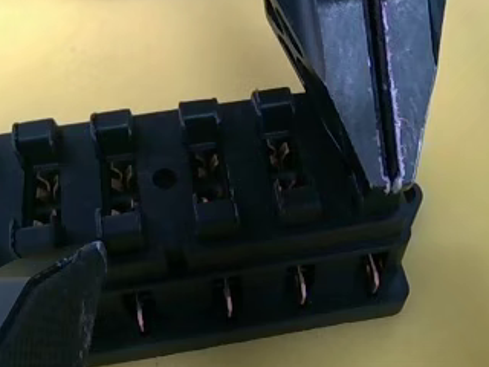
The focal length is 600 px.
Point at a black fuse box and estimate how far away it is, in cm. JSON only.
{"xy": [239, 227], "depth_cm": 10.3}
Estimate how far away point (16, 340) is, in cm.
6.7
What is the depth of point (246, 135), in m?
0.12
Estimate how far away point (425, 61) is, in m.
0.09
